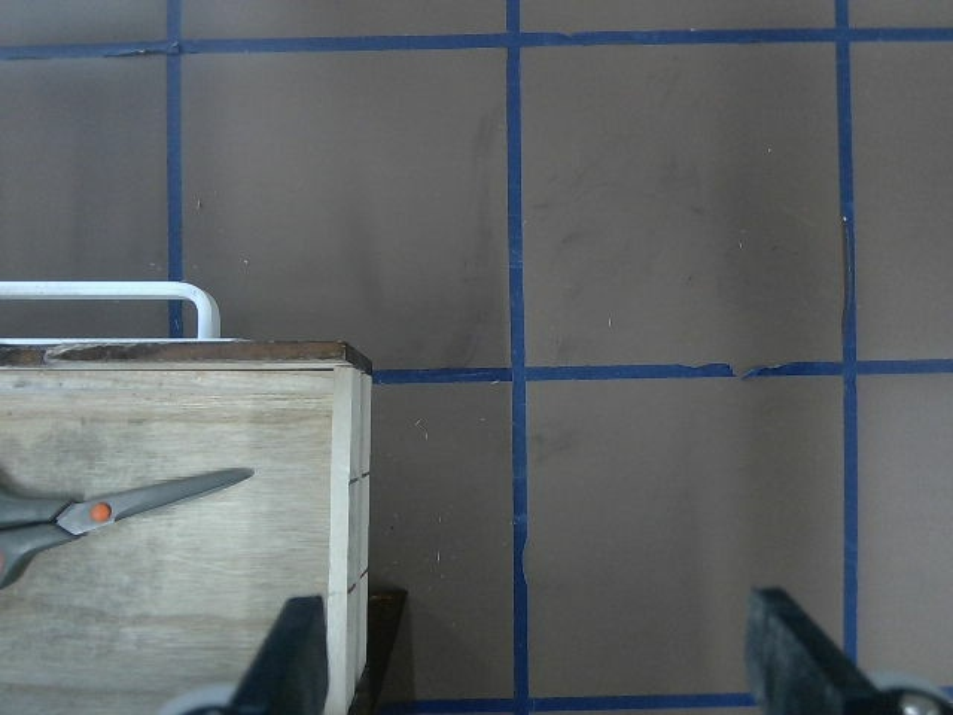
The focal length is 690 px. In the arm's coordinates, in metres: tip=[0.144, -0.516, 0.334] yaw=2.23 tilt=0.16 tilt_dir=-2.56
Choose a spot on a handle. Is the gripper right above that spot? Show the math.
Handle: at (11, 289)
Where the gripper would land: (495, 466)
Gap right in the image ≈ -0.248 m
Gap up in the image ≈ 0.108 m
Image right, in the arm's axes = (cos(yaw), sin(yaw)) = (cos(2.23), sin(2.23)) = (-0.612, 0.790)
Image up, in the arm's axes = (-sin(yaw), cos(yaw)) = (-0.790, -0.612)
Move = gap right × image right + gap up × image up = -0.248 × (-0.612, 0.790) + 0.108 × (-0.790, -0.612) = (0.066, -0.262) m
Goal = tip + move = (0.144, -0.516) + (0.066, -0.262) = (0.210, -0.778) m
Distance to move = √(0.066² + (-0.262)²) = 0.270 m
Lined up (within 0.02 m)? 0.270 ≥ 0.02, so no
